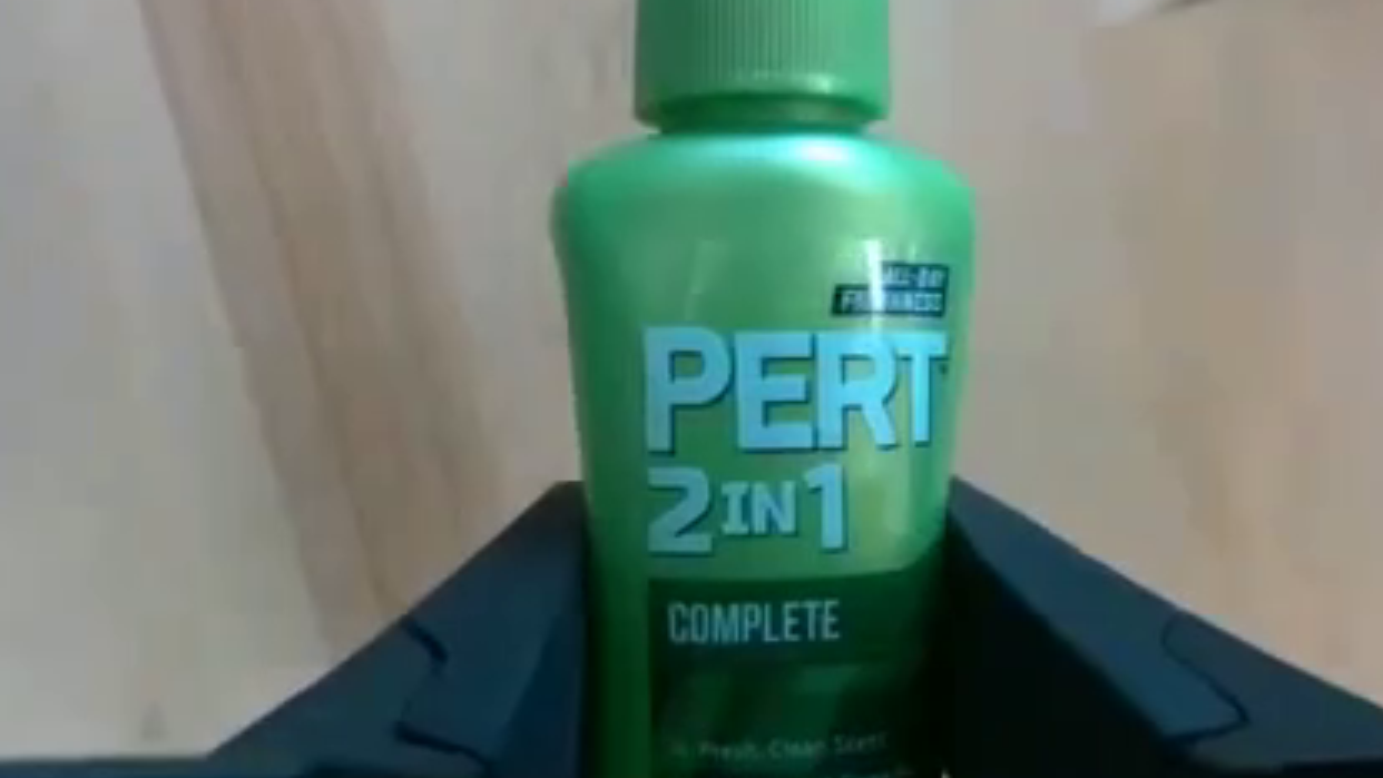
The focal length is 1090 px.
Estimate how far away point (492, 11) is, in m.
0.140
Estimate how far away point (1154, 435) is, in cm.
13.6
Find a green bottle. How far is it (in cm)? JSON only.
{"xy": [759, 228], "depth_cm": 8.2}
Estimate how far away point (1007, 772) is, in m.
0.086
